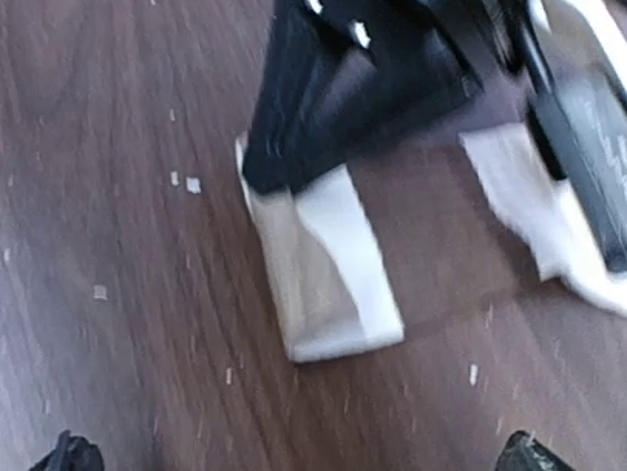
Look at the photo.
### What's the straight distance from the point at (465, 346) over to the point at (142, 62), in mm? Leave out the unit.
170

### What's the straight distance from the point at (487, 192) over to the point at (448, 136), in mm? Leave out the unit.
32

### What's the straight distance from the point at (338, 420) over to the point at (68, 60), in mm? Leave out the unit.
171

